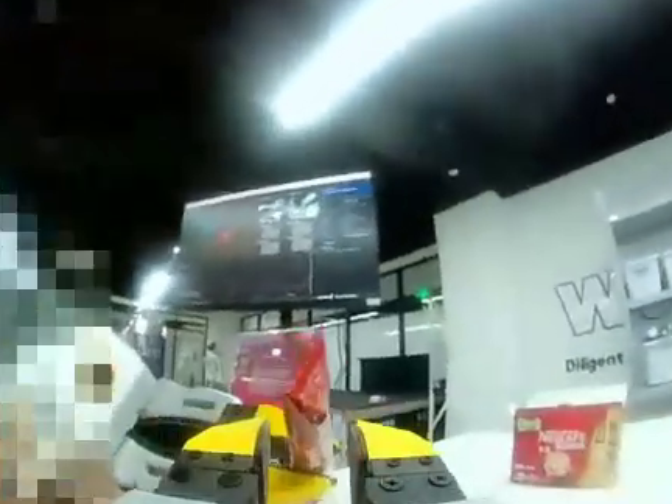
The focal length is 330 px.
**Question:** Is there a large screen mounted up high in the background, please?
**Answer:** Yes, there is.

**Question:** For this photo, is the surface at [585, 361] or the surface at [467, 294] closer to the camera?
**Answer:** the surface at [585, 361]

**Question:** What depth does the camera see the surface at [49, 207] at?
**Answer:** about 266 centimeters

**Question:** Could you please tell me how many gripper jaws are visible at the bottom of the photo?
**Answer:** There are two gripper jaws.

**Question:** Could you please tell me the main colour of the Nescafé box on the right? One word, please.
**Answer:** Red

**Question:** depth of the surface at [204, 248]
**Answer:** about 91 centimeters

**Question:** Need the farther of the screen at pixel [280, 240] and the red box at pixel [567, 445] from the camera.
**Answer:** the screen

